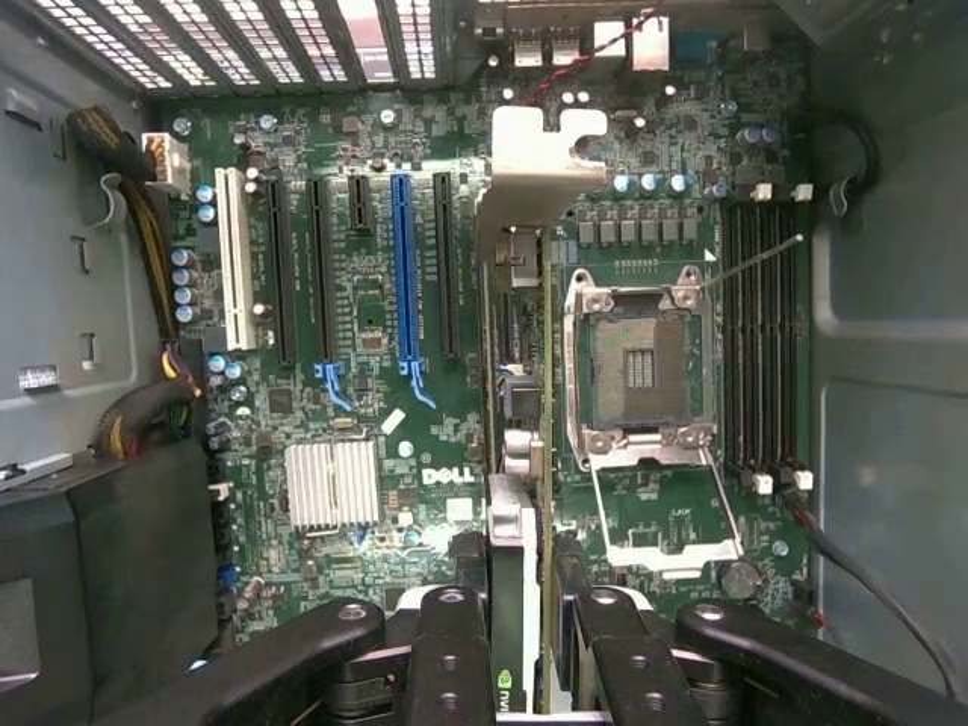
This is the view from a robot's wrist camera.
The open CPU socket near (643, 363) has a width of eight centimetres.
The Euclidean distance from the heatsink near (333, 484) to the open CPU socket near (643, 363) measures seventeen centimetres.
